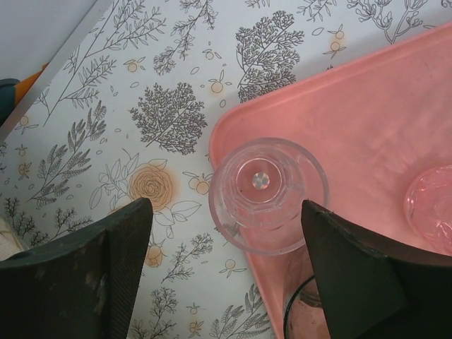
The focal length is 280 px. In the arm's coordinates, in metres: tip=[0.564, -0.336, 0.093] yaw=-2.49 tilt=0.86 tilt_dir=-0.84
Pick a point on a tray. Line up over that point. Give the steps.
Tray: at (366, 113)
Where the gripper would land: (233, 194)
Gap right in the image: about 0.100 m
Gap up in the image: about 0.061 m
Image right, in the arm's axes = (cos(yaw), sin(yaw)) = (cos(-2.49), sin(-2.49)) = (-0.795, -0.606)
Image up, in the arm's axes = (-sin(yaw), cos(yaw)) = (0.606, -0.795)
Move = gap right * image right + gap up * image up = 0.100 * (-0.795, -0.606) + 0.061 * (0.606, -0.795) = (-0.043, -0.109) m
Goal = tip + move = (0.564, -0.336) + (-0.043, -0.109) = (0.521, -0.445) m
Length of the move = sqrt((-0.043)^2 + (-0.109)^2) = 0.117 m
Already lined up (within 0.02 m)? 0.117 >= 0.02, so no
